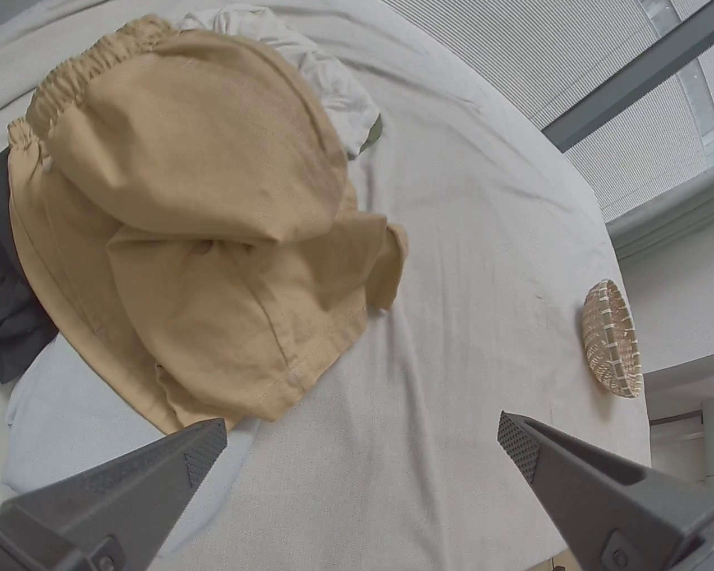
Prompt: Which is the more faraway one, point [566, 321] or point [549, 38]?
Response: point [549, 38]

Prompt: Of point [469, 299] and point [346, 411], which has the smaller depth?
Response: point [346, 411]

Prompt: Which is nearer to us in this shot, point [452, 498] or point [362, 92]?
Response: point [452, 498]

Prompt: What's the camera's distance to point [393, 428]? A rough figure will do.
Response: about 26 cm

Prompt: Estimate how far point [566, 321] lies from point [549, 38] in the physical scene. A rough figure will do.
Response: about 118 cm

